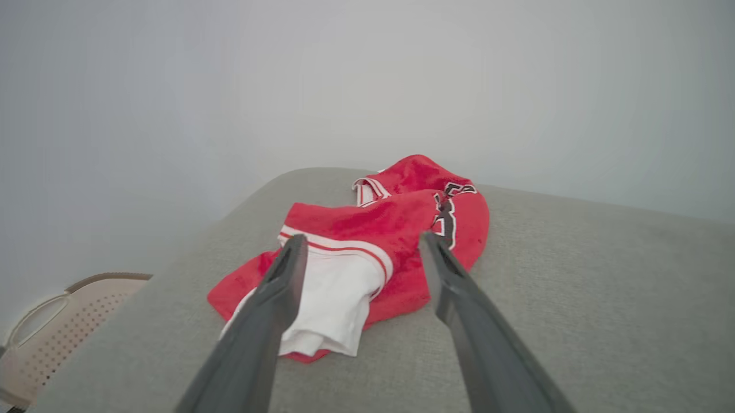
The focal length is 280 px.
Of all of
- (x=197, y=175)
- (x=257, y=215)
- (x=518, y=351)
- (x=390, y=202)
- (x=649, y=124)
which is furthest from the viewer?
(x=197, y=175)

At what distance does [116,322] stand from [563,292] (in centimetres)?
40.6

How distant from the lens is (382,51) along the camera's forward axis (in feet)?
1.73

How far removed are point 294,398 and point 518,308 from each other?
192mm

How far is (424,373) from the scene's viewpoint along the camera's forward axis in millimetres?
202

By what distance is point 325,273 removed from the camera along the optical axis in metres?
0.24

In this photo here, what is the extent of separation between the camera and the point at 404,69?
53.3cm

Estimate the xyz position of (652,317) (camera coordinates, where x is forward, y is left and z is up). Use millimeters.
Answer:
(231, -246, -103)

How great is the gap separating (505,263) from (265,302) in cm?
27.7

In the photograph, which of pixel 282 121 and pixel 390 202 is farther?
pixel 282 121

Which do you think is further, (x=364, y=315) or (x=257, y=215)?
(x=257, y=215)

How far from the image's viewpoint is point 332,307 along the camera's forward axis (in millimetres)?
202

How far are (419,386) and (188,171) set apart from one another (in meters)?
0.76

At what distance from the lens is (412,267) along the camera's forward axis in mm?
264

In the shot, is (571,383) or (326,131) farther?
(326,131)

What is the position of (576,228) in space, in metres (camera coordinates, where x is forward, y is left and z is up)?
(0.346, -0.261, -0.038)

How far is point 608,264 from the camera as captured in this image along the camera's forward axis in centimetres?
28.7

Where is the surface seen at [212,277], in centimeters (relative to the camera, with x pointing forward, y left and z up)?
(28.7, 15.5, -8.1)

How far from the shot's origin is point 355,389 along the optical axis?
19.5cm

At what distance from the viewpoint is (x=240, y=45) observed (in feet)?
1.86

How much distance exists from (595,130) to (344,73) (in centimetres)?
48.4

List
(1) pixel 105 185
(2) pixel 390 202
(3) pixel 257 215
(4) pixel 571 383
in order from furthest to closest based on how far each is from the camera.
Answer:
1. (1) pixel 105 185
2. (3) pixel 257 215
3. (2) pixel 390 202
4. (4) pixel 571 383

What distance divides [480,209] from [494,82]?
314mm
